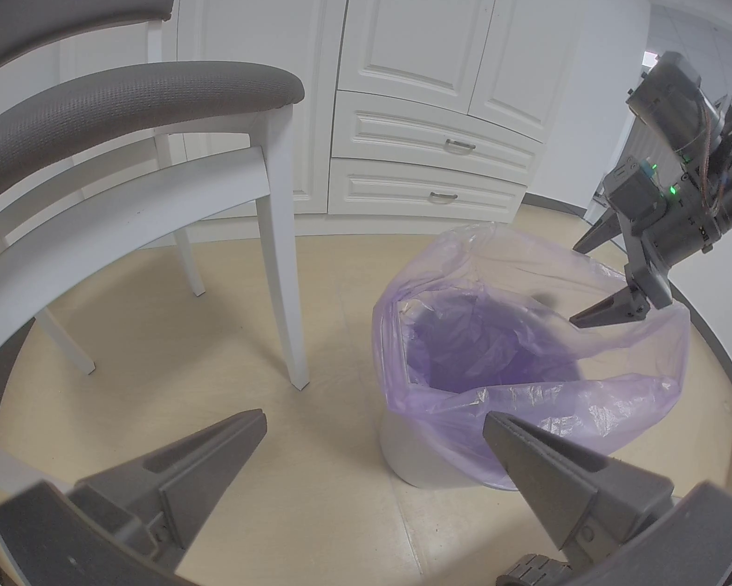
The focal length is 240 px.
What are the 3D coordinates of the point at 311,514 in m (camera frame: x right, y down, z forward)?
(-0.080, 0.317, 0.264)

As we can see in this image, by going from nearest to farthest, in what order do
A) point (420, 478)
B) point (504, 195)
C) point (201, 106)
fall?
point (201, 106) → point (420, 478) → point (504, 195)

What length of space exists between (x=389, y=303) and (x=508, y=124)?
868 mm

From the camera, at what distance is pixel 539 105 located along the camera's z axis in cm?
59.2

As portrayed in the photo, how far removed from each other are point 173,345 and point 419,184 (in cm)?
81.5

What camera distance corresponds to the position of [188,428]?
320 millimetres

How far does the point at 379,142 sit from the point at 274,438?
74.2 centimetres

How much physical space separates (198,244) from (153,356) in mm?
431

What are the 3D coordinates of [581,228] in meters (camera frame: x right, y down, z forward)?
(1.761, -0.540, 1.516)

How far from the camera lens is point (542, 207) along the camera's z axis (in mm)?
1623

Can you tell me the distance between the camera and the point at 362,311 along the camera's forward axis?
1.883 feet

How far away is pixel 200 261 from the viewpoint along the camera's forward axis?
63.9 centimetres

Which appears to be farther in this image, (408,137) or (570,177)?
(570,177)

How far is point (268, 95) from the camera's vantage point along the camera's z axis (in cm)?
11.5

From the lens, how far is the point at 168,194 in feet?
0.372

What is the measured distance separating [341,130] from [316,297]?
1.483 ft

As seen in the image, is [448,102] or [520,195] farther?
[520,195]

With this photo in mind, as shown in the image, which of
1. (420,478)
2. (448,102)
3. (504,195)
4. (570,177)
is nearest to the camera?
(420,478)

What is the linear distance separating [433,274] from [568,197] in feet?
7.640

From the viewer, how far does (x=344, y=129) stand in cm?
57.5

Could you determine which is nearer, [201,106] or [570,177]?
[201,106]

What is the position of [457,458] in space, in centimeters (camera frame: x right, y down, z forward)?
(6.7, 12.1, 14.8)

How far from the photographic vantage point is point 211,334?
46.8cm
